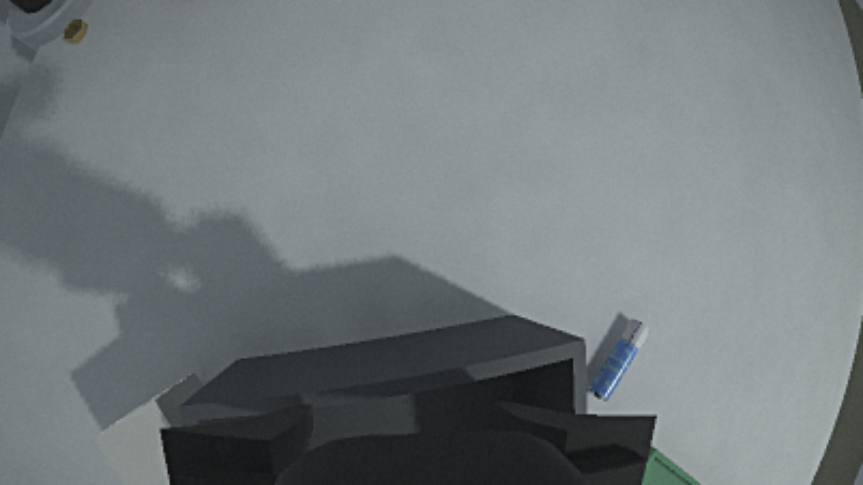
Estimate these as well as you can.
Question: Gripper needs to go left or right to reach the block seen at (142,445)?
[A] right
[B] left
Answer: [B]

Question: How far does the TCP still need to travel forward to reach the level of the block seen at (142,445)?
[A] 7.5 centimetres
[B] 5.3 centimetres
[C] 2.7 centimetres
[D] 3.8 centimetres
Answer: [C]

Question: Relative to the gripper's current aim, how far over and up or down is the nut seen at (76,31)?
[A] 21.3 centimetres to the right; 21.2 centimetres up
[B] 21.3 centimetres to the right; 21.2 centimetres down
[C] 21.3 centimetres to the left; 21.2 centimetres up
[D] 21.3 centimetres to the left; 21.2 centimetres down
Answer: [C]

